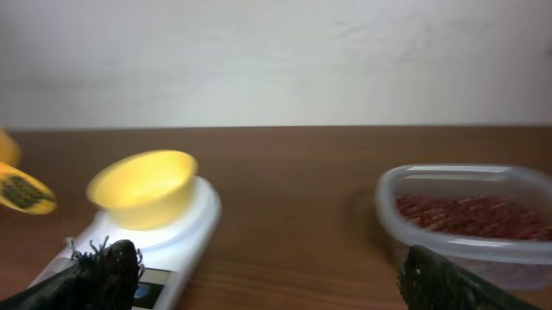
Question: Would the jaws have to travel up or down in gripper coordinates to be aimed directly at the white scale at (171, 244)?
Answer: down

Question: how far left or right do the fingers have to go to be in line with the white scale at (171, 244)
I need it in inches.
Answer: 4.6 inches left

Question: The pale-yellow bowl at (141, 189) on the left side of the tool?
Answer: yes

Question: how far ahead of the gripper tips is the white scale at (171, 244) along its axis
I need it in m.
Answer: 0.170 metres

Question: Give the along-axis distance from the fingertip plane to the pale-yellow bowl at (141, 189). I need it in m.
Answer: 0.253 metres

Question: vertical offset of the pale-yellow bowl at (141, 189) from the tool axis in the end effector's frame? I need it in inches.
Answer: 5.1 inches down

